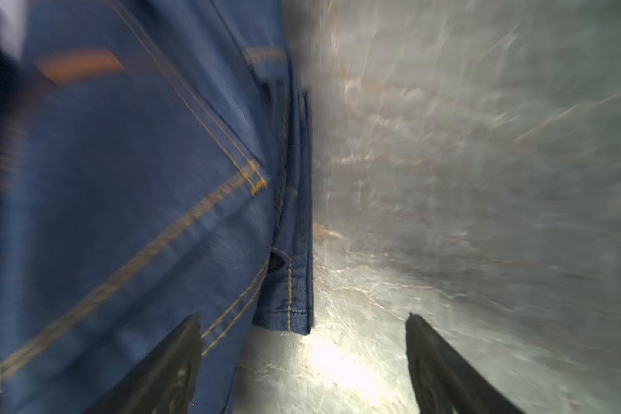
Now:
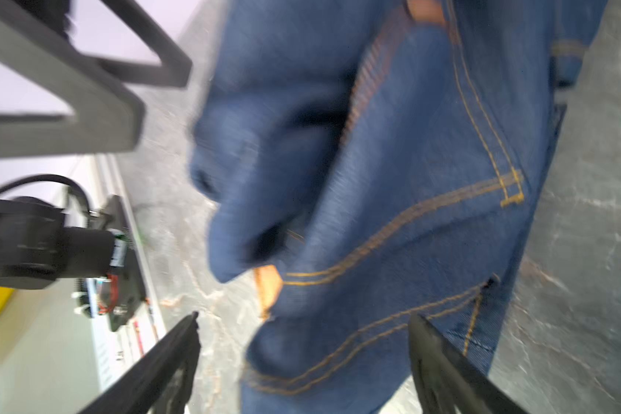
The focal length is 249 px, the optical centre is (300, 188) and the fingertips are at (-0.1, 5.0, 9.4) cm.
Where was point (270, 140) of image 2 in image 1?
out of view
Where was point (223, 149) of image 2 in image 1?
out of view
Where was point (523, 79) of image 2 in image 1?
[223, 87]
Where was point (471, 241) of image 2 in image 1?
[245, 234]
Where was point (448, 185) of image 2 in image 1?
[196, 196]
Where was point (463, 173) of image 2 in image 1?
[207, 180]
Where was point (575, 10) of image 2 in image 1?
[249, 23]
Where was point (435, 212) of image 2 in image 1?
[194, 225]
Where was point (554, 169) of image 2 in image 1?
[315, 143]
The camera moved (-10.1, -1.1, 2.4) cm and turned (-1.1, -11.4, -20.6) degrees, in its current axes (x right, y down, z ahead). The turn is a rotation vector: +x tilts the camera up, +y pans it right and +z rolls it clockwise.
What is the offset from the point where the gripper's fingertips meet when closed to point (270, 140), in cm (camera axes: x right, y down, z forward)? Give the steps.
Match in image 1: out of view, so can't triangulate
Estimated depth: about 8.4 cm
Right of the camera = (x - centre x) * depth / focal length = (270 - 300) * 8.4 / 249 = -1.0 cm
Down from the camera = (y - centre y) * depth / focal length = (140 - 188) * 8.4 / 249 = -1.6 cm
From the fingertips = (right, down, depth) - fingertips = (-1.0, -1.6, 8.4) - (-0.1, 5.0, 9.4) = (-0.9, -6.6, -1.0) cm
Is that point where the fingertips would close? no
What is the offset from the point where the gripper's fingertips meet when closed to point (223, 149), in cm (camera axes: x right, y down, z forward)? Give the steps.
Match in image 1: out of view, so can't triangulate
Estimated depth: about 8.8 cm
Right of the camera = (x - centre x) * depth / focal length = (223 - 300) * 8.8 / 249 = -2.7 cm
Down from the camera = (y - centre y) * depth / focal length = (149 - 188) * 8.8 / 249 = -1.4 cm
From the fingertips = (right, down, depth) - fingertips = (-2.7, -1.4, 8.8) - (-0.1, 5.0, 9.4) = (-2.6, -6.4, -0.6) cm
Is that point where the fingertips would close? no
